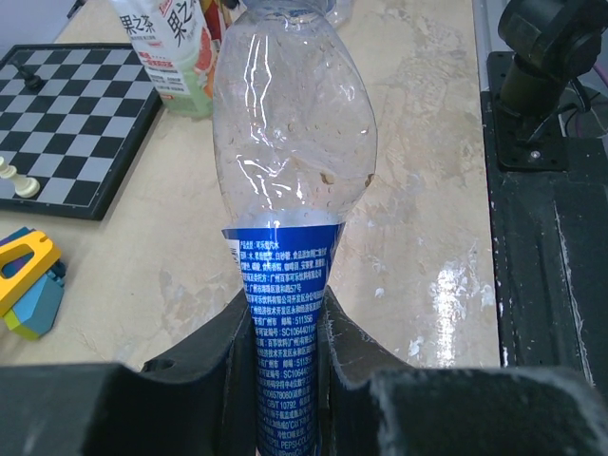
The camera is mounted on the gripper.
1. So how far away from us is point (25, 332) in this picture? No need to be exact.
Roughly 350 millimetres.
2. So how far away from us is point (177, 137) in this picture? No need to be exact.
Roughly 493 millimetres.
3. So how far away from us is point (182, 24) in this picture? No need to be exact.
Roughly 410 millimetres.
